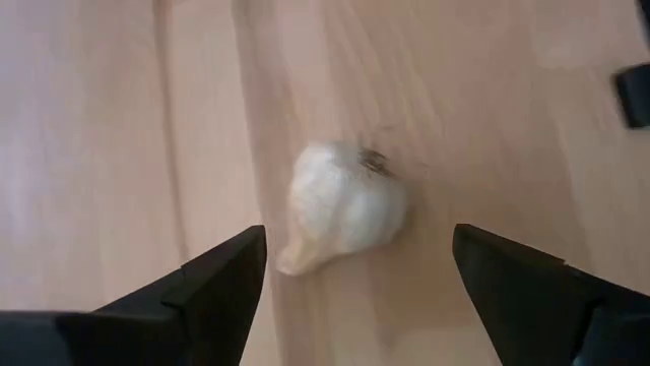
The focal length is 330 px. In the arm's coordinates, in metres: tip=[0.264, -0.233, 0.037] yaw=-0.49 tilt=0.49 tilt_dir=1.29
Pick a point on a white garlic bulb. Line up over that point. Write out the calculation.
White garlic bulb: pixel (340, 207)
Going straight down, the gripper lands at: (358, 242)
Error right in the image ≈ -0.006 m
Error up in the image ≈ 0.013 m
Image right, in the arm's axes = (cos(yaw), sin(yaw)) = (cos(-0.49), sin(-0.49)) = (0.882, -0.471)
Image up, in the arm's axes = (-sin(yaw), cos(yaw)) = (0.471, 0.882)
Move = error right × image right + error up × image up = -0.006 × (0.882, -0.471) + 0.013 × (0.471, 0.882) = (0.001, 0.014) m
Goal = tip + move = (0.264, -0.233) + (0.001, 0.014) = (0.265, -0.219) m
Distance to move = √(0.001² + 0.014²) = 0.014 m
Lined up to begin with (within 0.02 m)? 0.014 < 0.02, so yes
